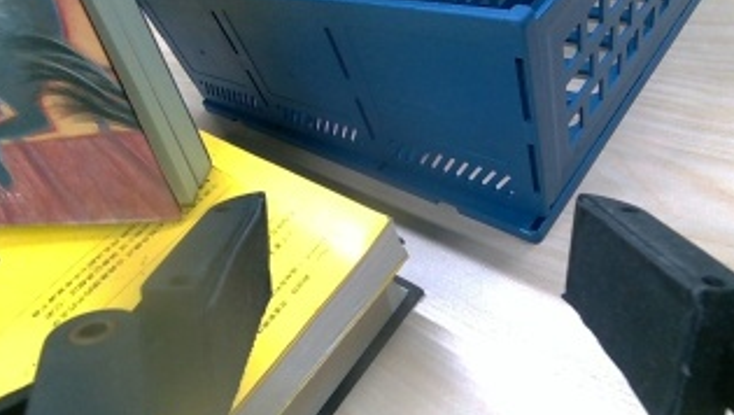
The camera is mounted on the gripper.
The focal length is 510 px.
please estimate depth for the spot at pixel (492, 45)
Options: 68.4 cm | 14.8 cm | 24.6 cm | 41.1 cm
14.8 cm

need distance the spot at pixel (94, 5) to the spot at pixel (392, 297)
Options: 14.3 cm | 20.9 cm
14.3 cm

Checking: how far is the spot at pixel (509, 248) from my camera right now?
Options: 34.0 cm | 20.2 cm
20.2 cm

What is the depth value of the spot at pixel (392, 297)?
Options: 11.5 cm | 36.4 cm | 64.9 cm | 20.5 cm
20.5 cm

